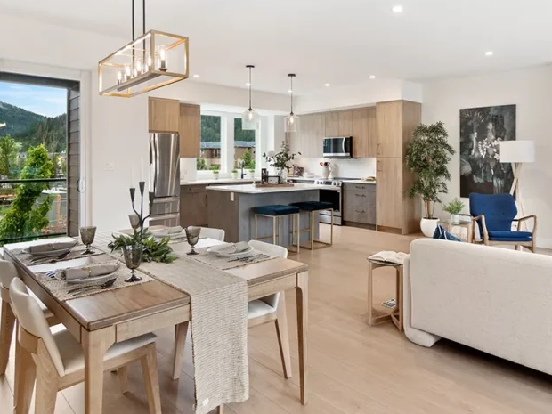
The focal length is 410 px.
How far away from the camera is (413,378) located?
2.47m

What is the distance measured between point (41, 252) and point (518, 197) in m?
5.86

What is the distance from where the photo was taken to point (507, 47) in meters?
4.50

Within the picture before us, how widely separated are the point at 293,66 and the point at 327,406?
4796 millimetres

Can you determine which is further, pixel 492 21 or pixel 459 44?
pixel 459 44

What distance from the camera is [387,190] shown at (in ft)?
23.3

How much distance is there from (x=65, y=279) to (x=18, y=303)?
0.28 meters

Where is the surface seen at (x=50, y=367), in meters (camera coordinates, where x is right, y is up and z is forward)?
(-0.87, -0.62, 1.83)

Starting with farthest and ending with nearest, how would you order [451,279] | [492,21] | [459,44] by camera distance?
[459,44], [492,21], [451,279]

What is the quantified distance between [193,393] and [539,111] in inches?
227

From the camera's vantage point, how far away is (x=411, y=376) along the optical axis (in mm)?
2505

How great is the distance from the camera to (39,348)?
1902mm

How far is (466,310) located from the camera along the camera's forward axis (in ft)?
8.32

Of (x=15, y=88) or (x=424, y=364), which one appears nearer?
(x=424, y=364)

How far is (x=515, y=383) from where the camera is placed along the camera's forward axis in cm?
235

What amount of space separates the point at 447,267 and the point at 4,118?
15.5ft

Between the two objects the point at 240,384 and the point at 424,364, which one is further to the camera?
the point at 424,364

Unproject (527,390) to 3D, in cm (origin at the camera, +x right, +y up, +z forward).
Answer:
(146, -106, 227)

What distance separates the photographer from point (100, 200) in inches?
200

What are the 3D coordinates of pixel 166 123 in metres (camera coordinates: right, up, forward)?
(-1.80, 1.44, 7.08)

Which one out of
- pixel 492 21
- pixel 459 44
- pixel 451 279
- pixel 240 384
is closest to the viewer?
pixel 240 384

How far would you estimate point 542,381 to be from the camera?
2.35m

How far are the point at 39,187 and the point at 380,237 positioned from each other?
4.79m
